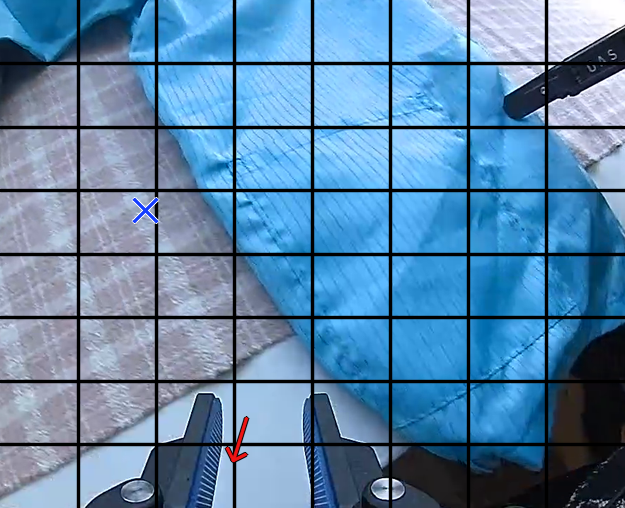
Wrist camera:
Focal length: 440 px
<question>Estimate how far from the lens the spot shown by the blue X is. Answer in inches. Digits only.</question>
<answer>8.1</answer>
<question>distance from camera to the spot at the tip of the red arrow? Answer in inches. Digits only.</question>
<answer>6.1</answer>
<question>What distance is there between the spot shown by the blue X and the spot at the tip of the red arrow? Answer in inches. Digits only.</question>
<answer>5.0</answer>
